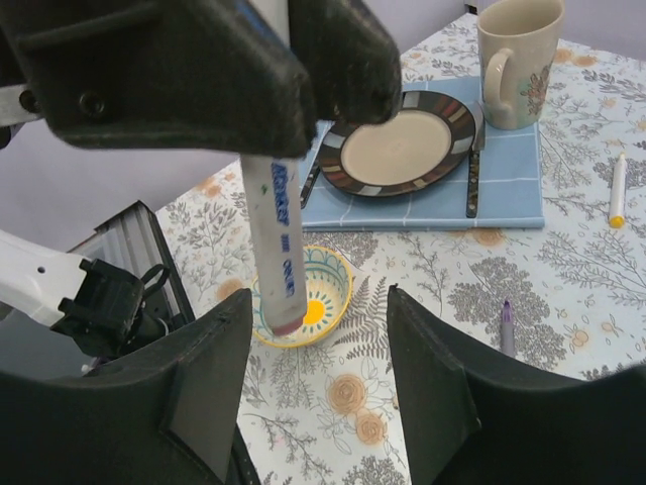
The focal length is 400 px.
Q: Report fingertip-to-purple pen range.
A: The fingertips are 293 mm from the purple pen.
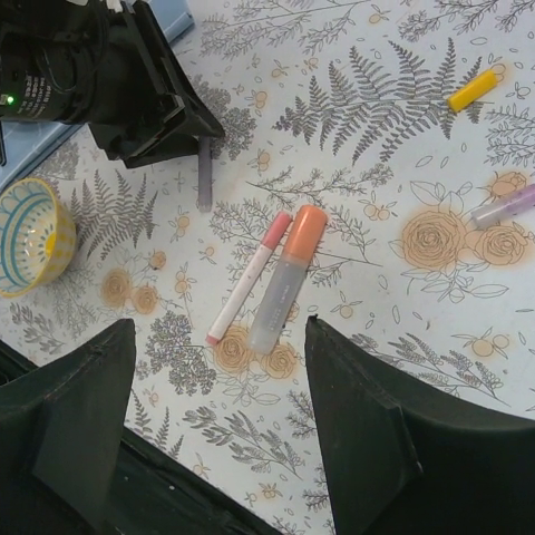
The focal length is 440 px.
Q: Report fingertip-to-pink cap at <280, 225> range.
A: The fingertips are 215 mm from the pink cap at <280, 225>.
